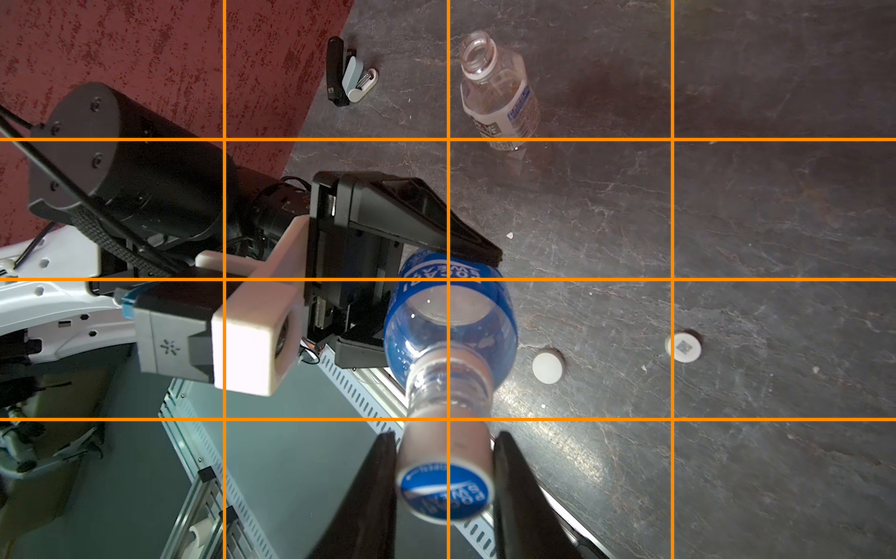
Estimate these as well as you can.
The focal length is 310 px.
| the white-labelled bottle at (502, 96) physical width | 0.060 meters |
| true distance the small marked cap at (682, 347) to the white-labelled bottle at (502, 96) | 0.307 meters |
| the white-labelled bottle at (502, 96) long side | 0.116 meters |
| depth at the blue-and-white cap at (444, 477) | 0.079 meters |
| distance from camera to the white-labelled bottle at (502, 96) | 0.275 meters |
